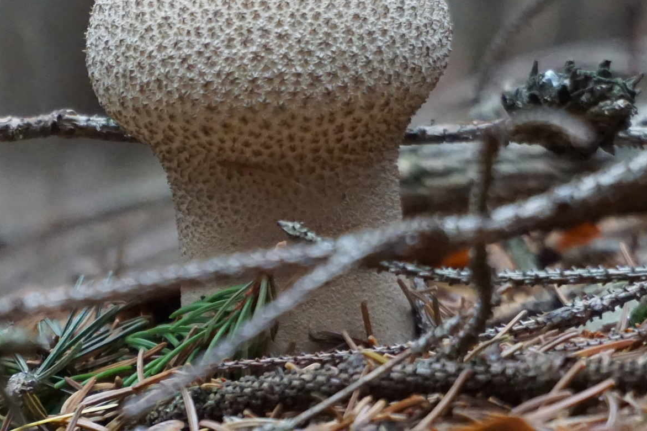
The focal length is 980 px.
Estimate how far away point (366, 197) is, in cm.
17.8
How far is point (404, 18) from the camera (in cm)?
16.4
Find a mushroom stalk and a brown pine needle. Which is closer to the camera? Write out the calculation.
Mushroom stalk: at (313, 203), depth ~ 17.4 cm
Brown pine needle: at (572, 400), depth ~ 12.8 cm
Depths: 12.8 < 17.4
Closer to the camera: brown pine needle
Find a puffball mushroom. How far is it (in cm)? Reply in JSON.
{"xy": [276, 83], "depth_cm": 15.6}
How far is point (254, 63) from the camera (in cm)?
15.6
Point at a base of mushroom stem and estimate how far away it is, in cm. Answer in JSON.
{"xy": [334, 310], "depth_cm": 17.6}
